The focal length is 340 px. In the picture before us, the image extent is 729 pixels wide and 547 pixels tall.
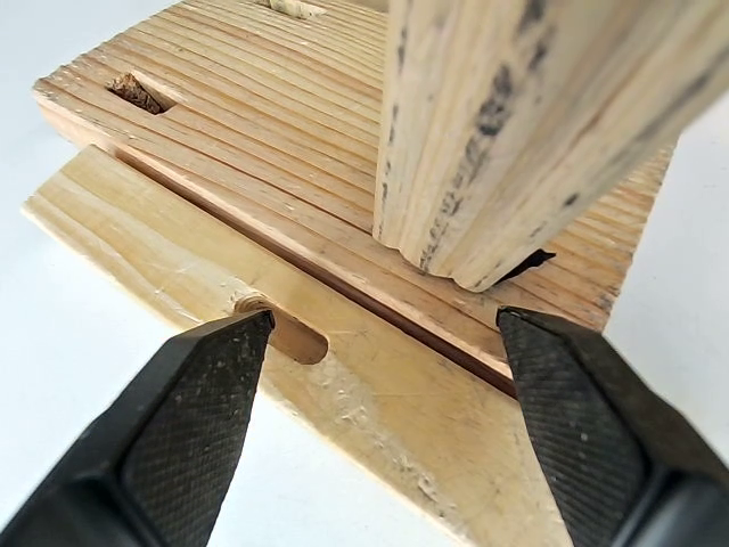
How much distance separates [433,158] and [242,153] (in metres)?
0.09

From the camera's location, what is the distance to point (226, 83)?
15.4 cm

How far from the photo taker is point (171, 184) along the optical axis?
132 millimetres

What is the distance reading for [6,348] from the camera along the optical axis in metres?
0.13

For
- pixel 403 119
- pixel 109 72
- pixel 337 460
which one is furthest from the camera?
pixel 109 72

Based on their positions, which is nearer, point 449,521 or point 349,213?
point 449,521

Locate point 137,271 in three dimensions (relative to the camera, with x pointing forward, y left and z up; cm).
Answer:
(11.6, 7.9, 0.8)

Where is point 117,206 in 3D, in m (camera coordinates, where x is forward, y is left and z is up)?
(0.122, 0.090, 0.031)

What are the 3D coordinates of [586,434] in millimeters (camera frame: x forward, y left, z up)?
(61, -37, -24)

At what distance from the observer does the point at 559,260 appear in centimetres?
11.6

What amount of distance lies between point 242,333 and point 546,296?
0.09 meters

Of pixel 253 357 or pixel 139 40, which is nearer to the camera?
pixel 253 357

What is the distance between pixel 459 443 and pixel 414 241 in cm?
5.8

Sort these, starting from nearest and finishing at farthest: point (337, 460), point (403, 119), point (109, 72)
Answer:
point (403, 119)
point (337, 460)
point (109, 72)

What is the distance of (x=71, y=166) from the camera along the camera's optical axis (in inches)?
4.86

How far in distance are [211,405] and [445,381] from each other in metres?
0.06

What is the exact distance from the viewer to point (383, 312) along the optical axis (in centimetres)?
11.2

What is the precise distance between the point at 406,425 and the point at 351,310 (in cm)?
3.9

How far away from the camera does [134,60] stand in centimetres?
15.3

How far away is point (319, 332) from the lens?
10.9cm

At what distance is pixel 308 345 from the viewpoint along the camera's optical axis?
4.29 inches

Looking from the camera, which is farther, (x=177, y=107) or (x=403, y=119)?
(x=177, y=107)
